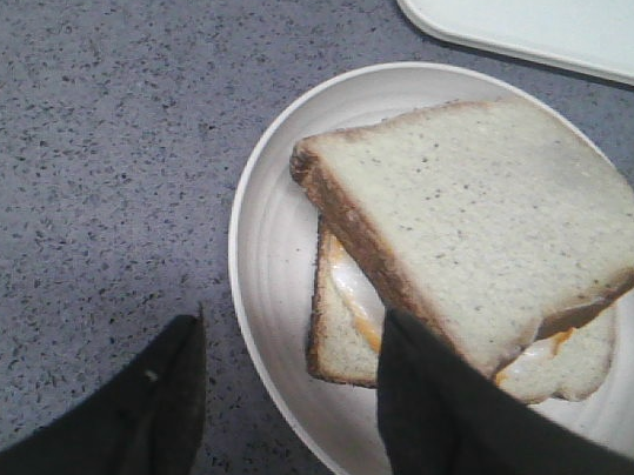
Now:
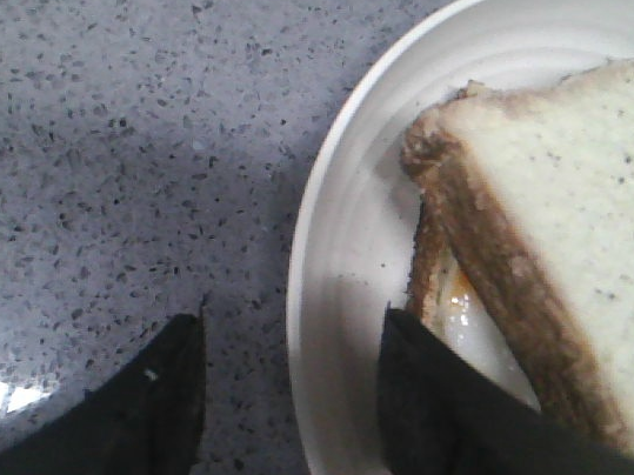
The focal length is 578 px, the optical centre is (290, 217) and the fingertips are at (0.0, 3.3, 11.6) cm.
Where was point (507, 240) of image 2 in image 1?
[344, 202]
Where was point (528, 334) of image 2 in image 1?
[365, 255]
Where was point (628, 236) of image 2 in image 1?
[421, 198]
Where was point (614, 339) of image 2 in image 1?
[408, 248]
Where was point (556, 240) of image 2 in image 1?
[375, 202]
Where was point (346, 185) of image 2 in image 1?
[267, 199]
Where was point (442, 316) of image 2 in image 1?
[330, 268]
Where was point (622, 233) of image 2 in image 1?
[418, 197]
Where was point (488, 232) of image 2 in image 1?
[336, 201]
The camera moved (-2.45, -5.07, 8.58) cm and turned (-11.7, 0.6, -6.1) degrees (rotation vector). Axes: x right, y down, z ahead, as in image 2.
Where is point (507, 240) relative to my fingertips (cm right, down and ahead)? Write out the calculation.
In image 1: (344, 202)
Lens distortion: small
Corrected for the turn = (344, 202) rotated by (11.7, -0.6, 6.1) degrees = (347, 88)
Disparity in x = 347 − 507 = -160 px
Pixels from centre = 347 − 290 = 57 px
Depth = (focal length × move right − pixels from centre × move ahead) / disparity = (578 × (-2.45) − 57 × 8.58) / (-160) = (-1416.1 − 489.06) / (-160) = -1905.16 / (-160) = 11.9 cm
Right of the camera = (x − centre x) × depth / focal length = (507 − 290) × 11.9 / 578 = 4.5 cm
Down from the camera = (y − centre y) × depth / focal length = (240 − 217) × 11.9 / 578 = 0.5 cm
From the fingertips = (right, down, depth) − fingertips = (4.5, 0.5, 11.9) − (0.0, 3.3, 11.6) = (4.5, -2.8, 0.3) cm
Would the fingertips close on that exact spot? no
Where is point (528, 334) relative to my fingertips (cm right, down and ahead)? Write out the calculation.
In image 1: (365, 255)
Lens distortion: small
Corrected for the turn = (365, 255) rotated by (11.7, -0.6, 6.1) degrees = (361, 144)
Disparity in y = 144 − 334 = -190 px
Pixels from centre = 144 − 217 = -73 px
Depth = (focal length × move down − pixels from centre × move ahead) / disparity = (578 × (-5.07) − (-73) × 8.58) / (-190) = (-2930.46 − (-626.34)) / (-190) = -2304.12 / (-190) = 12.1 cm
Right of the camera = (x − centre x) × depth / focal length = (528 − 290) × 12.1 / 578 = 5.0 cm
Down from the camera = (y − centre y) × depth / focal length = (334 − 217) × 12.1 / 578 = 2.4 cm
From the fingertips = (right, down, depth) − fingertips = (5.0, 2.4, 12.1) − (0.0, 3.3, 11.6) = (5.0, -0.9, 0.5) cm
Would the fingertips close on that exact spot? maybe
